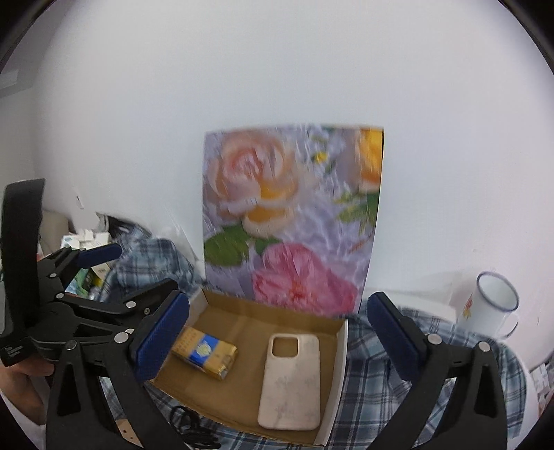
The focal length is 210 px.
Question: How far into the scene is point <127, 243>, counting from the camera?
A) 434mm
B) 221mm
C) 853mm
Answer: A) 434mm

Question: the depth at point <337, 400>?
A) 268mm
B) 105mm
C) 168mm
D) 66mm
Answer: C) 168mm

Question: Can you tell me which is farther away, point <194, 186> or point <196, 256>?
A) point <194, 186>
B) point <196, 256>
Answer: B) point <196, 256>

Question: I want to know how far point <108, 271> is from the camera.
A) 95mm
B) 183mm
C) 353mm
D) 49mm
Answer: C) 353mm

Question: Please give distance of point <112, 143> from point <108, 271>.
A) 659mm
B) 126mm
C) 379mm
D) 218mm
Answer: C) 379mm

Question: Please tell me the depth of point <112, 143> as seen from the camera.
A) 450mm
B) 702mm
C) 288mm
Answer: A) 450mm

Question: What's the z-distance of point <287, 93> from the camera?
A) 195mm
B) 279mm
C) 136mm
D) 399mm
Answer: B) 279mm

